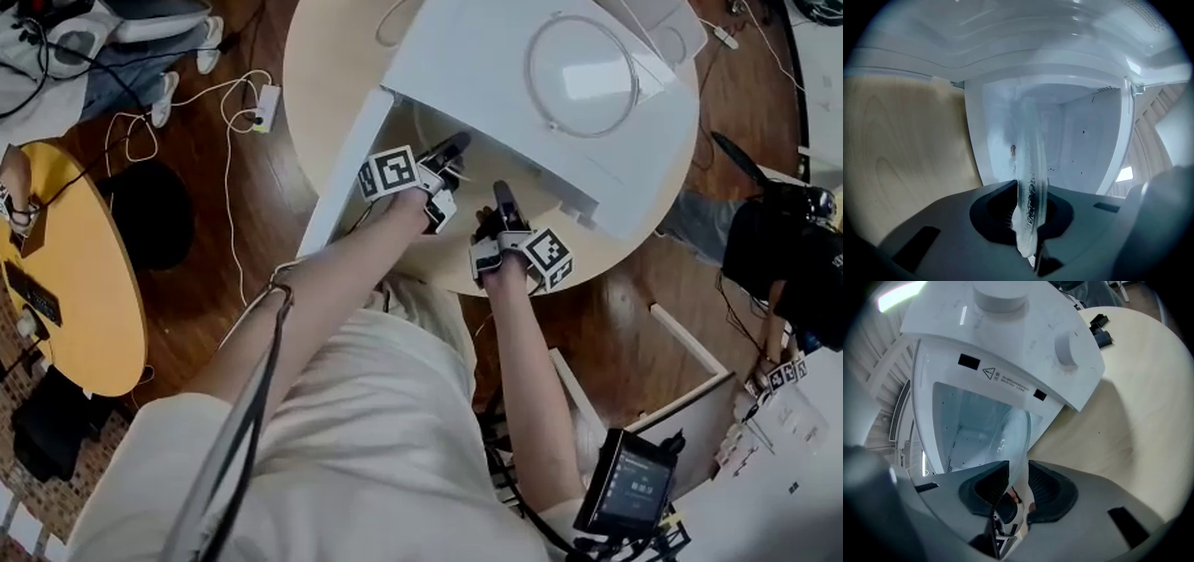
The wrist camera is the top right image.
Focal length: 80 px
(1) Not the pixel distance, the real one: how far is the spot at pixel (961, 172) from the spot at pixel (977, 87) (cm)?
Solution: 13.0
(2) Tell which is farther away: the spot at pixel (1036, 73) or the spot at pixel (1057, 153).
Solution: spot at pixel (1057, 153)
(3) Which is farther out, the spot at pixel (1036, 78) or the spot at pixel (1051, 166)?
Solution: spot at pixel (1051, 166)
